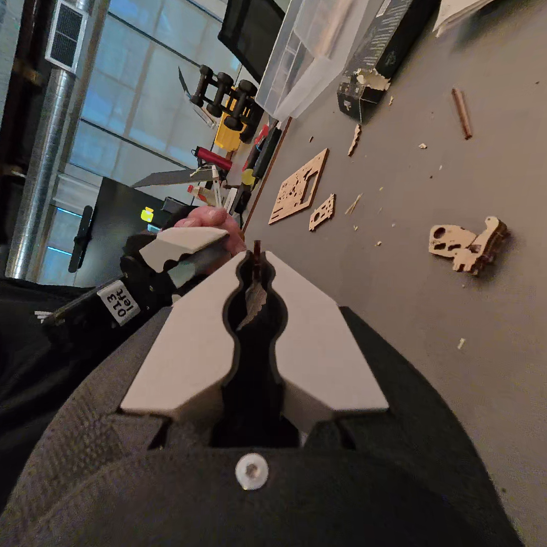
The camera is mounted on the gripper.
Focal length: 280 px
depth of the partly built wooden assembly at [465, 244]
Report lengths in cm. 17.0
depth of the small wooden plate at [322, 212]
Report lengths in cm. 35.3
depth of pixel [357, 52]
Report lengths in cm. 36.2
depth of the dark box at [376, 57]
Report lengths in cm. 31.3
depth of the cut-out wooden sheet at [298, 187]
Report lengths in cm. 46.6
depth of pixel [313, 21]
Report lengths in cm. 43.9
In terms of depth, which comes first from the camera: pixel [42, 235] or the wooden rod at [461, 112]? wooden rod at [461, 112]
